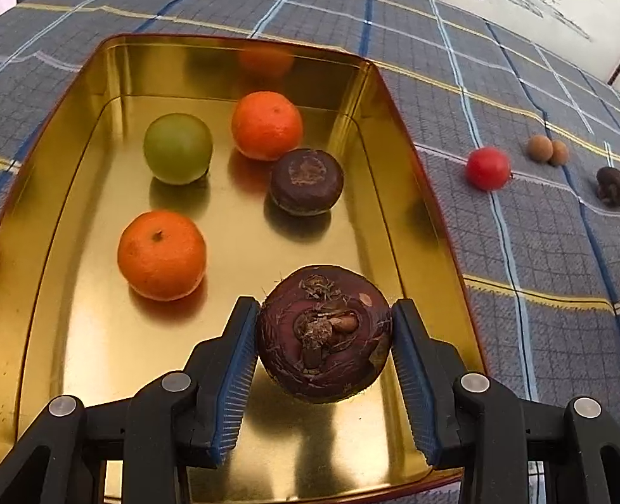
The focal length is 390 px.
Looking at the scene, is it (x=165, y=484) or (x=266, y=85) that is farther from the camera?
(x=266, y=85)

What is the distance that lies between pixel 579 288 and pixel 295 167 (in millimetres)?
208

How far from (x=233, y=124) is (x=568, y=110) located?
0.437 m

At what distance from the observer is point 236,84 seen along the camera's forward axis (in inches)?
9.37

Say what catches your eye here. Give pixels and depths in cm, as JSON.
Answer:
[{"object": "dark brown fruit", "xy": [324, 333], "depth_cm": 10.6}]

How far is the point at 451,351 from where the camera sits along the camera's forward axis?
0.310ft

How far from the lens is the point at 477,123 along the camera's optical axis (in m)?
0.312

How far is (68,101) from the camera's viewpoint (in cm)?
15.9

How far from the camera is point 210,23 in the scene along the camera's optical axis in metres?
0.318

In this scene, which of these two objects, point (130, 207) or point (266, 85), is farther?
point (266, 85)

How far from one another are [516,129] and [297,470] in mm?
344

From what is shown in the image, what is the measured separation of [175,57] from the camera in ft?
0.701

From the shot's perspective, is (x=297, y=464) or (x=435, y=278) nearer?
(x=297, y=464)

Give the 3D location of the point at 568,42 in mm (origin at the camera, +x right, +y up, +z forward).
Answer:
(570, 442, 624)

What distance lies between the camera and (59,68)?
0.240 m

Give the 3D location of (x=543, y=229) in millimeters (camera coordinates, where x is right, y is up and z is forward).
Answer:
(170, 12, 248)

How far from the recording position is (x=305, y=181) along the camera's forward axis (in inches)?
7.63

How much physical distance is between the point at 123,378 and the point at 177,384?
8.0 centimetres
